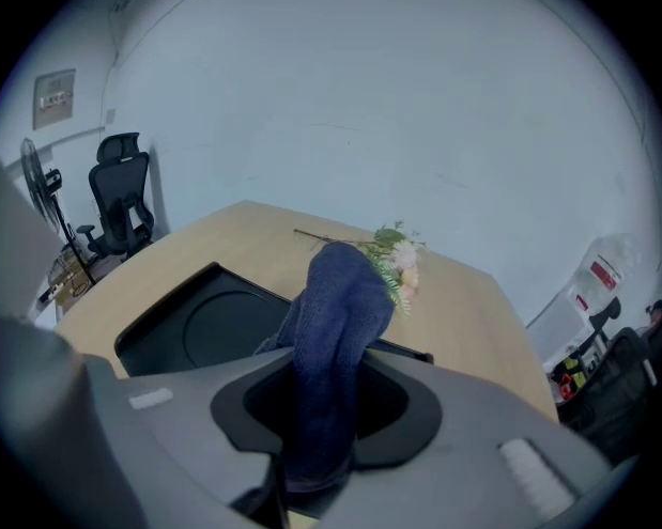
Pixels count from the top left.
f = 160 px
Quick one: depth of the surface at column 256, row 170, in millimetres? 609 mm from the camera.
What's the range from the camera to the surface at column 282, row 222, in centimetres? Roughly 46.1 cm.
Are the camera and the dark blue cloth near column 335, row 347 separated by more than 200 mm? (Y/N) N
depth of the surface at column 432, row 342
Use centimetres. Around 22.4 cm.
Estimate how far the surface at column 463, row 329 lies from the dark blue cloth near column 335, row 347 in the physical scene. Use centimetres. Just about 31.8 cm.
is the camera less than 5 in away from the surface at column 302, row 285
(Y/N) N
